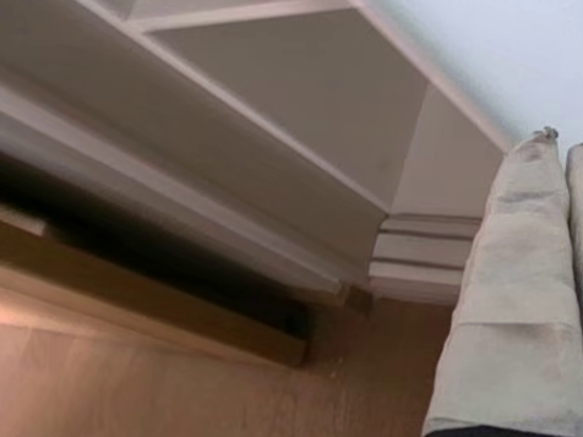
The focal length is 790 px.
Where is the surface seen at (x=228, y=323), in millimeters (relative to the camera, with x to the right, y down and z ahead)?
(-75, 139, 1096)

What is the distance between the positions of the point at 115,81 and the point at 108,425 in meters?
0.793

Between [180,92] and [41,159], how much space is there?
0.145 meters

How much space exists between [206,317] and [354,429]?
0.820 ft

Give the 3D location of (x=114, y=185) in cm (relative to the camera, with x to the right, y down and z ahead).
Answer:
(-16.9, -3.4, 86.2)

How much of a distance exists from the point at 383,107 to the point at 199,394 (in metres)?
0.546

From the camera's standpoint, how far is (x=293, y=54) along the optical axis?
3.044 feet

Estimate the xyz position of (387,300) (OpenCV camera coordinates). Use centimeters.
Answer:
(14.1, 11.7, 113.4)

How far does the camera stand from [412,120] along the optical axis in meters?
1.092

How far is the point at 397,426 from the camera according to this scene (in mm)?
1057

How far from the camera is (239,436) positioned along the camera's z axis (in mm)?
1206

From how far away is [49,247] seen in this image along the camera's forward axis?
36.17 inches

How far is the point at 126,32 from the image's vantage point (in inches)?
31.02

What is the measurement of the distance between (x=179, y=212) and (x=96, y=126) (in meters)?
0.158

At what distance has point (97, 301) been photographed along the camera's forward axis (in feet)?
3.150

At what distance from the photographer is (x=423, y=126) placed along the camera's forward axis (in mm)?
1096

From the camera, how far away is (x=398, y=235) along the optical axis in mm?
1077

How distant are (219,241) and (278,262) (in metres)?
0.098
